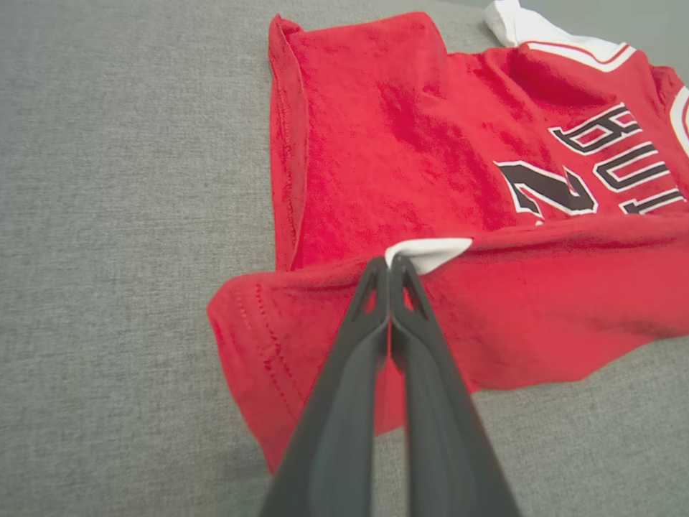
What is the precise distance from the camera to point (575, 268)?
0.569 feet

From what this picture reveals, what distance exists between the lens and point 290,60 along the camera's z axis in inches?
8.41

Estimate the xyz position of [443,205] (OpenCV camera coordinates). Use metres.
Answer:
(0.055, -0.029, 0.190)

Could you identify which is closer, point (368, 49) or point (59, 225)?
point (59, 225)

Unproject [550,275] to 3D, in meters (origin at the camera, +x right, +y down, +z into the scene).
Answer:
(0.105, 0.009, 0.170)

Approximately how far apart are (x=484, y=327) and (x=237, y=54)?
216 millimetres

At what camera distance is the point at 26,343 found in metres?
0.14

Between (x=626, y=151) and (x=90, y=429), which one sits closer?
(x=90, y=429)

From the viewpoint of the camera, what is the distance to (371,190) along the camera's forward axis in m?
0.19

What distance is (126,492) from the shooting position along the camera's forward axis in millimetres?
131

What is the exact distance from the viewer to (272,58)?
8.58 inches

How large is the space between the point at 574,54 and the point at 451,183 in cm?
16.3

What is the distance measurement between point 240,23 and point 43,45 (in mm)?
113

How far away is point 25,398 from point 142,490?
0.183 feet

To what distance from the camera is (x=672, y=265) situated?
0.604 ft

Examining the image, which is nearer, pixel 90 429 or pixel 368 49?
pixel 90 429

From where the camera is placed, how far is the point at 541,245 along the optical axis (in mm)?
167

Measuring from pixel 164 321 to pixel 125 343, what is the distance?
16mm

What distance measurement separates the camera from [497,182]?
0.634ft

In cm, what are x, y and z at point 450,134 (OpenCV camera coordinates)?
(6.3, -7.4, 20.2)

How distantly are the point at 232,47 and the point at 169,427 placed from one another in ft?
0.70
